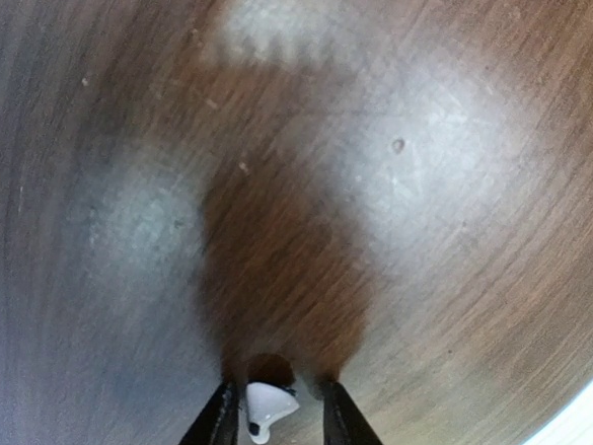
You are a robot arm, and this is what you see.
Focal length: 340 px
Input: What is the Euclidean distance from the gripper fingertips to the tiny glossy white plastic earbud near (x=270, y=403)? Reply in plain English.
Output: Measured at the fingertips, my distance to the tiny glossy white plastic earbud near (x=270, y=403) is 0.007 metres.
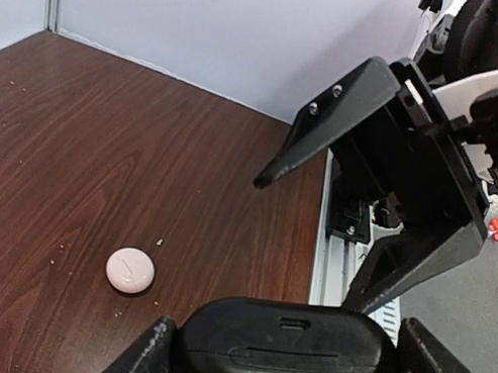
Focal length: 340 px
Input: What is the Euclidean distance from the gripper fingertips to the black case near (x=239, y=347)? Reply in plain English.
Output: Measured at the fingertips, my distance to the black case near (x=239, y=347) is 0.019 metres.
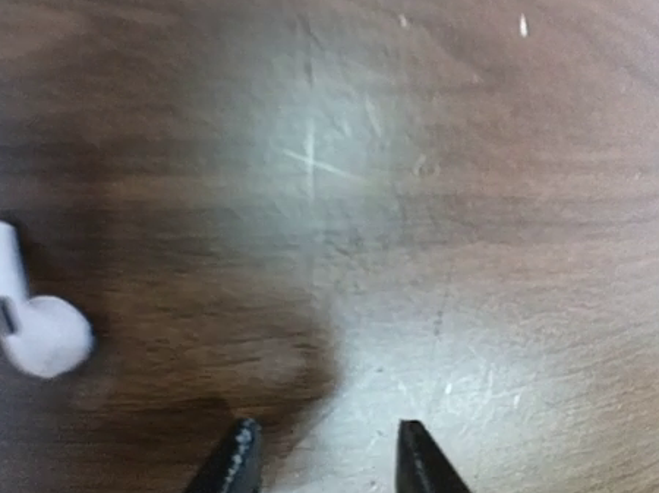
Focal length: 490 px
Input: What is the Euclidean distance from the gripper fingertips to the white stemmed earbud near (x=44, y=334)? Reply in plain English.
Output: Measured at the fingertips, my distance to the white stemmed earbud near (x=44, y=334) is 0.061 metres.
